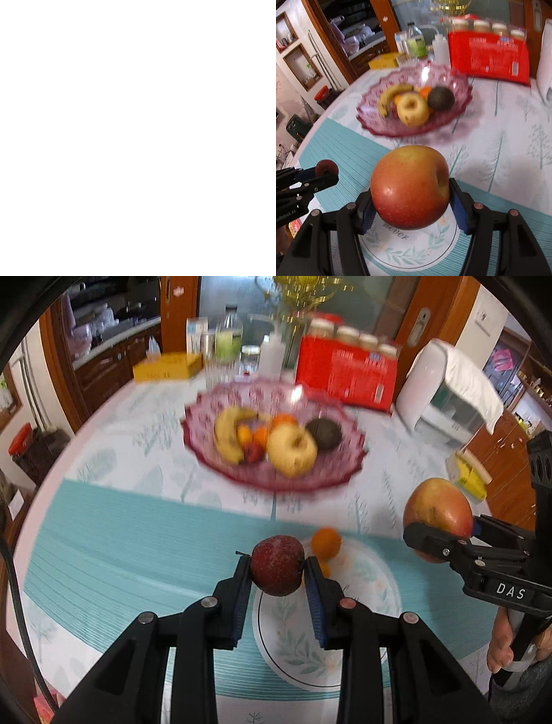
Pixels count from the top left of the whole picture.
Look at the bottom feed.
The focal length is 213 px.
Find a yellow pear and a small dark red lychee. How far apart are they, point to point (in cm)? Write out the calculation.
Yellow pear: pixel (292, 450), depth ≈ 26.3 cm
Small dark red lychee: pixel (277, 564), depth ≈ 10.2 cm
Offset across the image ≈ 10.5 cm
Depth offset = 26.3 − 10.2 = 16.1 cm
Distance = √(offset across the image² + depth offset²) = √(10.5² + 16.1²) = 19.2 cm
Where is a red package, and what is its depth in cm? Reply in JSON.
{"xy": [345, 372], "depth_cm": 39.3}
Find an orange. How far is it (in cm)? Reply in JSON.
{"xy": [326, 542], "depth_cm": 23.7}
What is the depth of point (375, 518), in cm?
31.0
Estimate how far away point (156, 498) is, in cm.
26.5
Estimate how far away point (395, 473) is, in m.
0.38
